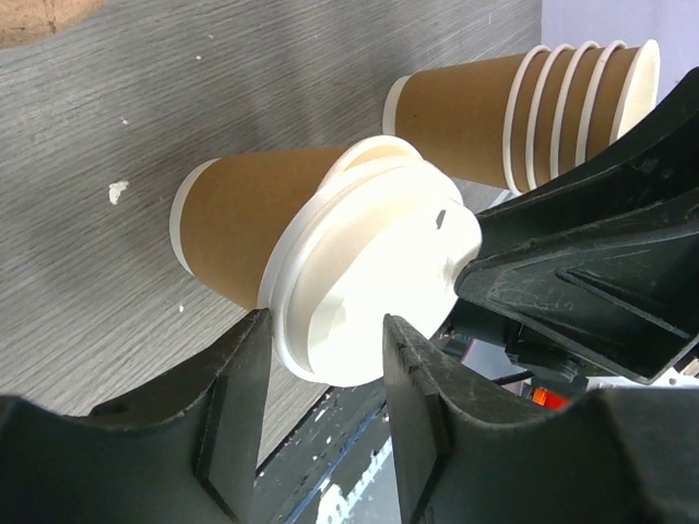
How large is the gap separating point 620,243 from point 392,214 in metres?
0.078

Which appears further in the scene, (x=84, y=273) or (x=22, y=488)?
(x=84, y=273)

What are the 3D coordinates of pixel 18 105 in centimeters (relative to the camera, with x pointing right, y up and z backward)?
(-10.9, 5.2, -15.1)

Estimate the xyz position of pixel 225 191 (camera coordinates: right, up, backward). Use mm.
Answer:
(-47, 27, -177)

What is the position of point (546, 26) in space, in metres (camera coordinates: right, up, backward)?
(0.224, 0.268, -0.543)

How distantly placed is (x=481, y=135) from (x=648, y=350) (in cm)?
14.4

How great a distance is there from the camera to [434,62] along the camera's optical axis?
0.358 meters

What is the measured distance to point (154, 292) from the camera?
0.206 m

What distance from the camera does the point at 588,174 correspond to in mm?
188

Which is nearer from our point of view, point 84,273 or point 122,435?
point 122,435

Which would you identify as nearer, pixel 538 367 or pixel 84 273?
pixel 84 273

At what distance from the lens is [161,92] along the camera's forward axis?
190 mm

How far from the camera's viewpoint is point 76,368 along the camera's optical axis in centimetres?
18.4

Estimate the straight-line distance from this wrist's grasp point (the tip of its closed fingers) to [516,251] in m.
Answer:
0.074

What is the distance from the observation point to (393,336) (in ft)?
0.393

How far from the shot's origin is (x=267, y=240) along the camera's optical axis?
15.0 cm

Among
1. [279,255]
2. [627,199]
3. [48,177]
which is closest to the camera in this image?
[279,255]

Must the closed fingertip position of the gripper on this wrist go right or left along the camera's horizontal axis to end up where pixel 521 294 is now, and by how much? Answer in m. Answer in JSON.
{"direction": "right", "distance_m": 0.071}

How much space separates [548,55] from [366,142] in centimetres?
16.1

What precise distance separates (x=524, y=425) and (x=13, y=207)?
0.175m

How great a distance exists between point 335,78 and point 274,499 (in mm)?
268

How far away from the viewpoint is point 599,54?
24.1 centimetres

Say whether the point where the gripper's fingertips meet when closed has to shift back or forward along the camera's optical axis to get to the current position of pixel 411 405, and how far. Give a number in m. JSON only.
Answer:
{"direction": "back", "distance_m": 0.055}

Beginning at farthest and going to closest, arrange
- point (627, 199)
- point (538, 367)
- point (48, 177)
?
point (538, 367), point (627, 199), point (48, 177)

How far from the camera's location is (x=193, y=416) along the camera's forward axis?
68mm

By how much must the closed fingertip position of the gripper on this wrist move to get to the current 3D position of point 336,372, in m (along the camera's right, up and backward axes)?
(0.003, -0.019, -0.013)

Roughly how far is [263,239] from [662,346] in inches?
5.86
